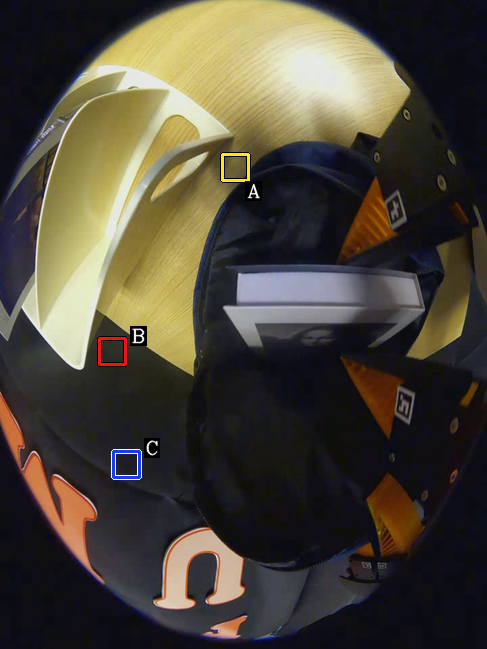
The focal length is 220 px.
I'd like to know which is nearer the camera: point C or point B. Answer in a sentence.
Point C is closest.
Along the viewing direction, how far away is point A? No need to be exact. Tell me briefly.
17cm from the camera.
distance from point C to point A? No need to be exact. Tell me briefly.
Straight line: 50cm.
